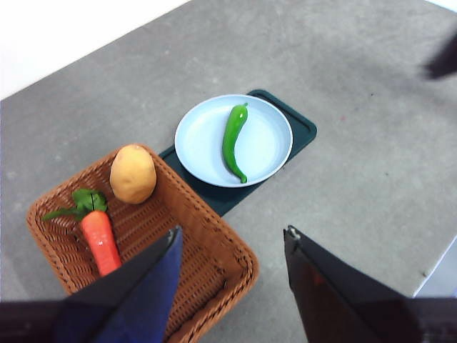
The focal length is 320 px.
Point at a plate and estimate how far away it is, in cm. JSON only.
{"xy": [264, 142], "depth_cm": 57.5}
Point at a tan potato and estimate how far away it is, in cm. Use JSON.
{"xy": [132, 178], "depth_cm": 45.2}
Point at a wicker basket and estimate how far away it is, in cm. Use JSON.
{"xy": [219, 268], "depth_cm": 44.7}
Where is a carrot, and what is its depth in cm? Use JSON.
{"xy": [89, 210], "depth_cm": 46.6}
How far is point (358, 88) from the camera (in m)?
0.643
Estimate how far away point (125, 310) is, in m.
0.079
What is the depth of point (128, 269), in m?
0.094
